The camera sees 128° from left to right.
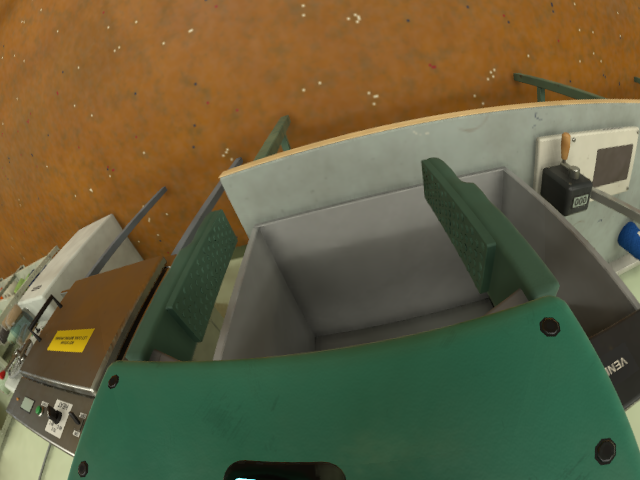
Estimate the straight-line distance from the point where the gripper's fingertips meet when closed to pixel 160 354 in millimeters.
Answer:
102

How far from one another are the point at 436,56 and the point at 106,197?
79.76 inches

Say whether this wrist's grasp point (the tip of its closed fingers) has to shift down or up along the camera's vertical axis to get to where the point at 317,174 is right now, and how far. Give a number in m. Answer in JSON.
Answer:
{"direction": "up", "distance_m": 0.115}

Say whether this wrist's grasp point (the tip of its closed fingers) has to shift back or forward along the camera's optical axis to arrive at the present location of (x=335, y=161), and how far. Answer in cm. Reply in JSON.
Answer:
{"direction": "forward", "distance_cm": 41.5}

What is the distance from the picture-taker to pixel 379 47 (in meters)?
1.048

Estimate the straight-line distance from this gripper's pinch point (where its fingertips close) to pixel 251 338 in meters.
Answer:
0.396

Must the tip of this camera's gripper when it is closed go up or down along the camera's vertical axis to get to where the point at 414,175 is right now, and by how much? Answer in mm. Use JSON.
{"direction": "up", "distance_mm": 117}

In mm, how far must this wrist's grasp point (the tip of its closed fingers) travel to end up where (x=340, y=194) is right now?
467

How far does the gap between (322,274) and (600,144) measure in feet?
2.767

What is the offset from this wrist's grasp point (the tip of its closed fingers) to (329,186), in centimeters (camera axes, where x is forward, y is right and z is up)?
(44.8, 1.9, 9.3)

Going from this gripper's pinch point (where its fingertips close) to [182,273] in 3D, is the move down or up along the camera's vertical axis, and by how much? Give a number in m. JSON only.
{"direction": "down", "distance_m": 0.033}

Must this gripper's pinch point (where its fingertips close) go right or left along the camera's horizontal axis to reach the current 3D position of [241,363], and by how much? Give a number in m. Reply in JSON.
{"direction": "left", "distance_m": 0.017}

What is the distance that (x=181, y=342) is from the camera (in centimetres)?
9.5

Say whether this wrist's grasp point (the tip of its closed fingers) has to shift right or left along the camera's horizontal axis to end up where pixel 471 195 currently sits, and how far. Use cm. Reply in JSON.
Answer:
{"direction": "right", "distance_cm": 5.4}

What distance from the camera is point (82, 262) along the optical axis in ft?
4.020

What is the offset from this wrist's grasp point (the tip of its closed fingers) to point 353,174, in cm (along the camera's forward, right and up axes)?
(43.1, 6.8, 11.5)

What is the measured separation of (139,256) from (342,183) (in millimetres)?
1741

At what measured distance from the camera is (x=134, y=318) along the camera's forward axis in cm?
52.2

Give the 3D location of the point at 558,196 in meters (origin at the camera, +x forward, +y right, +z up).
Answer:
(0.482, 0.533, 0.097)

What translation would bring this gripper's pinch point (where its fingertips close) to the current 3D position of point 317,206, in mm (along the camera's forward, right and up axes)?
(476, -7, 54)
